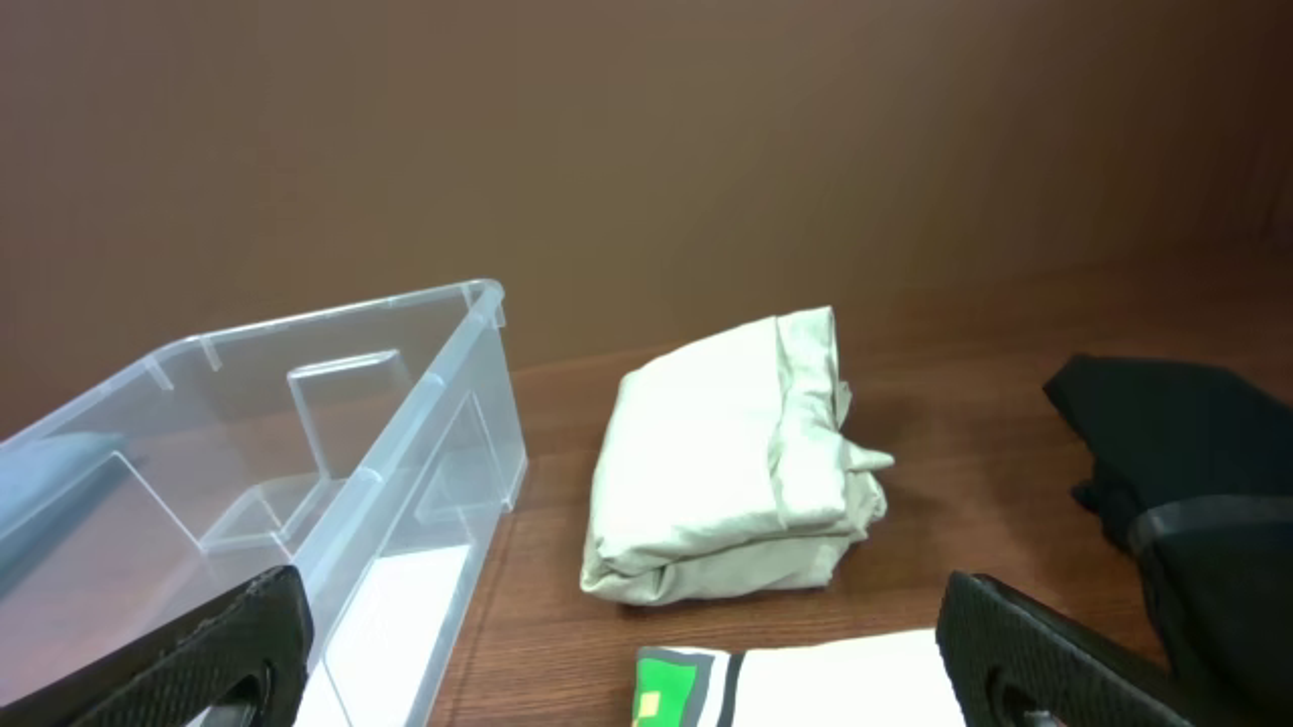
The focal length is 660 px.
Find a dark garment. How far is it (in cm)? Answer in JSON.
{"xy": [1186, 433], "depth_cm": 29.3}
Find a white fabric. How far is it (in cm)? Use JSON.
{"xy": [738, 495], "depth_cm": 30.8}
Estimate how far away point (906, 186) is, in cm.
56.6
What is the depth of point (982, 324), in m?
0.535
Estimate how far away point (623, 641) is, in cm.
32.4
